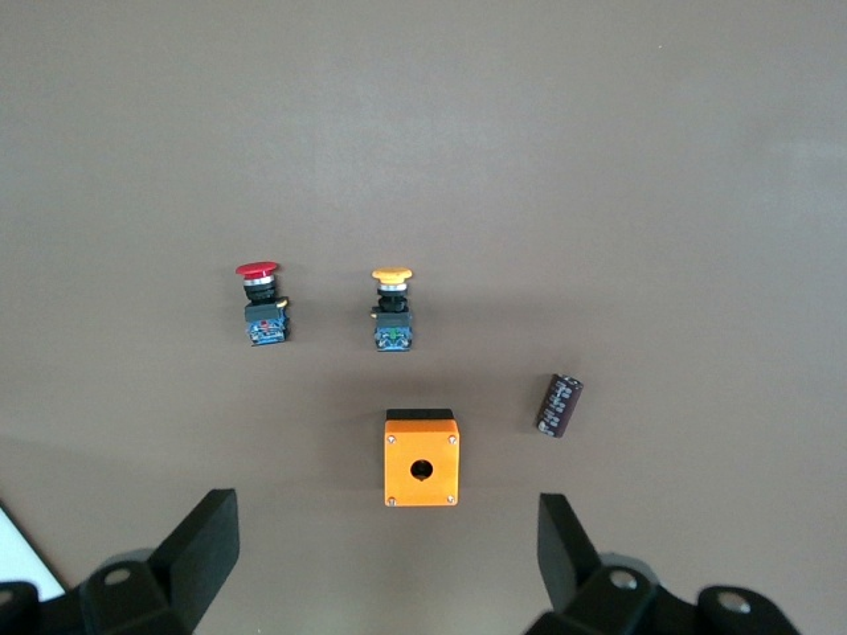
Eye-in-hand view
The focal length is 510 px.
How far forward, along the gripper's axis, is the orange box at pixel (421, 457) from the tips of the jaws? 31.8 cm
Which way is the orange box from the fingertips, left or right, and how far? 0.9 cm right
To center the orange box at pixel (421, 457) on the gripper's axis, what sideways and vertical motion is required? 0.9 cm right and 11.0 cm down
